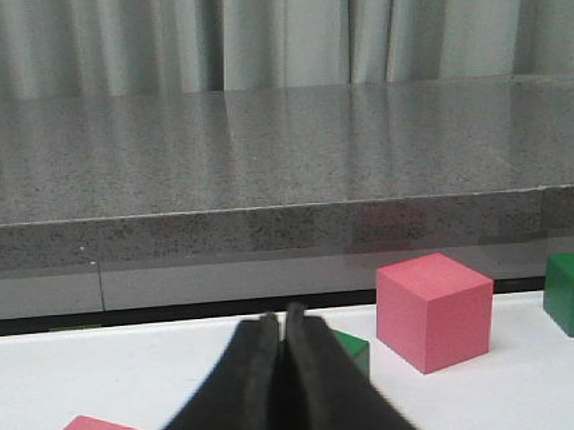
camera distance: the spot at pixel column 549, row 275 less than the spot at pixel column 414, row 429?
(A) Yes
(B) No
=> B
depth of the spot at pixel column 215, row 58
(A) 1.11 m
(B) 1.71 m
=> A
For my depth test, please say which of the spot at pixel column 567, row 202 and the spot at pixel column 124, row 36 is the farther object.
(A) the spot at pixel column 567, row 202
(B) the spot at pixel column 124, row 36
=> B
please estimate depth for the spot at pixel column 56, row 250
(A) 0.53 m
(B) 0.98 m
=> A
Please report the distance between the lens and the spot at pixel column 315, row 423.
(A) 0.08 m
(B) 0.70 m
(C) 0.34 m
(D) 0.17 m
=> A
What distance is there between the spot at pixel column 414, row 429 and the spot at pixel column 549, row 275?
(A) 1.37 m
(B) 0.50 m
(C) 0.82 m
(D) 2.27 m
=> B
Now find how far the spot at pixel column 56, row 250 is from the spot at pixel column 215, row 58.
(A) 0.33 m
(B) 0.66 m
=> B
